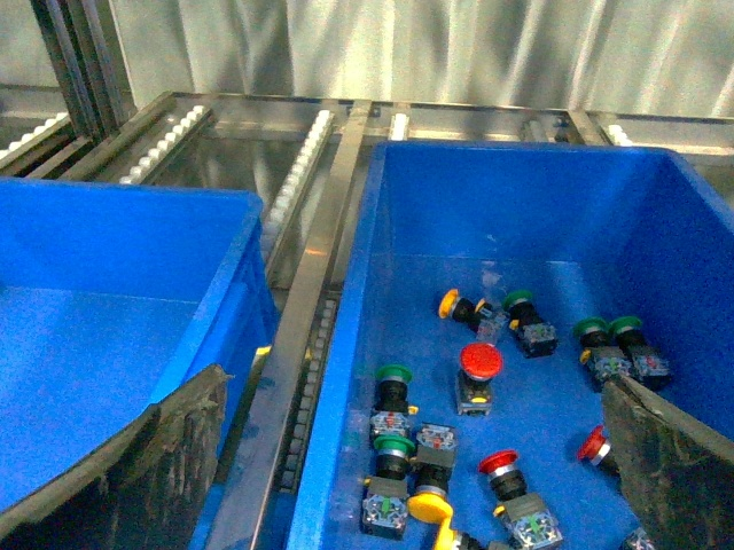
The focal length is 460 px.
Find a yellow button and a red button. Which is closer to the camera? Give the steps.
Yellow button: at (430, 503), depth ≈ 36.3 cm
Red button: at (479, 360), depth ≈ 44.8 cm
Comparison: 36.3 < 44.8
Answer: yellow button
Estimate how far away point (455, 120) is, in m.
0.973
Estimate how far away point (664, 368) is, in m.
0.467
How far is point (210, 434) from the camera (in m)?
0.088
